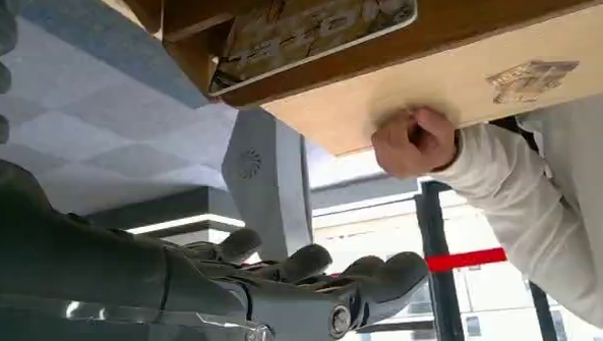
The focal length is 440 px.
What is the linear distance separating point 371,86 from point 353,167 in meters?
3.207

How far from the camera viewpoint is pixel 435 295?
3.541 m

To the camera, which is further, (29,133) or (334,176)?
(334,176)

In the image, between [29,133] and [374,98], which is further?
[29,133]

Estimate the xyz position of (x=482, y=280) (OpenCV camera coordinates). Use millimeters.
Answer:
(1449, 878, 3516)

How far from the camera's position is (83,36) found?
160.7cm

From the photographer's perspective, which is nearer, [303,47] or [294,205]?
[303,47]

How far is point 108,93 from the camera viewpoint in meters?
2.045

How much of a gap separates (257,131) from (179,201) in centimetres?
256.4

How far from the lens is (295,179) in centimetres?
153.7

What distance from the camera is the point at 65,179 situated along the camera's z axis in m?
3.250

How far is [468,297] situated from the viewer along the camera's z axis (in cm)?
351.2

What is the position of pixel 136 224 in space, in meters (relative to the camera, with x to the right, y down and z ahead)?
(-1.456, 0.476, 3.921)

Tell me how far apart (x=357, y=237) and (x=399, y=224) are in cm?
42.9

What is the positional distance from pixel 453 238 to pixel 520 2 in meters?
4.070

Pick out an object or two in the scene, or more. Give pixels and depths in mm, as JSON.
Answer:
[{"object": "card", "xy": [313, 17], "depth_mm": 111}]

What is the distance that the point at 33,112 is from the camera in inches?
86.32

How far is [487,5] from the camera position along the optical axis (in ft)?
0.411
